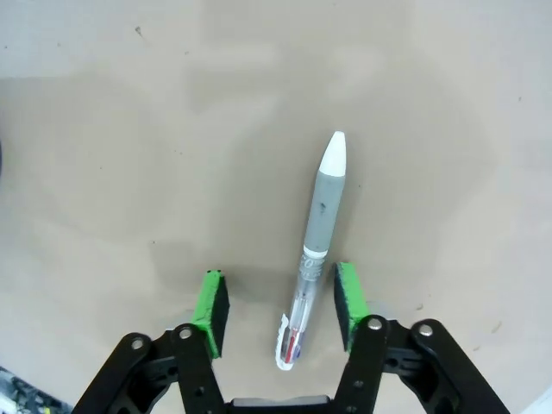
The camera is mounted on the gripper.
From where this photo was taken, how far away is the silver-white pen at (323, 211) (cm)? 12.6 centimeters.
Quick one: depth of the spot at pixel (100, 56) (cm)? 10.5 centimeters.
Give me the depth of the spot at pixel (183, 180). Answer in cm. 13.1 centimeters.
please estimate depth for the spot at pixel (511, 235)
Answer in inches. 5.4 inches.
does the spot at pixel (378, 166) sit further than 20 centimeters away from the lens No.
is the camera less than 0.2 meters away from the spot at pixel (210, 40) Yes.
